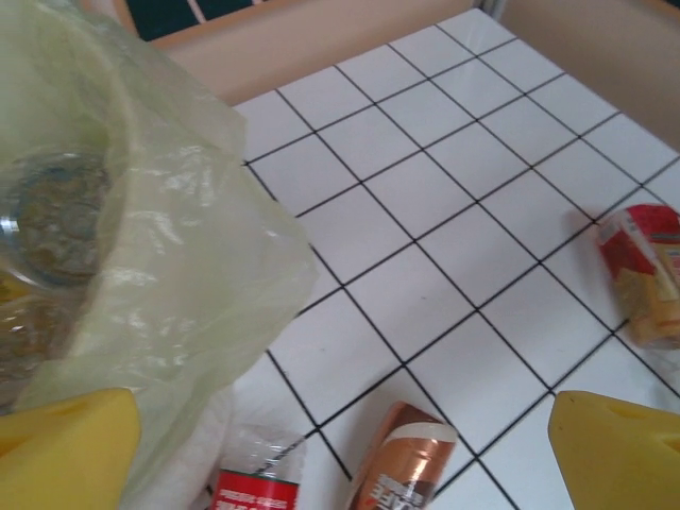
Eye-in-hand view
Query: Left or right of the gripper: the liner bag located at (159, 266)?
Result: left
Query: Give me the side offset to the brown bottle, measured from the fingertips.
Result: right by 5.0 cm
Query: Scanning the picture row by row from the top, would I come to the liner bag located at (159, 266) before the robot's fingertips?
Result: yes
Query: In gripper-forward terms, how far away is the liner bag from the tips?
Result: 3.4 cm
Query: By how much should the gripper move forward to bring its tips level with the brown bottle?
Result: 13.8 cm
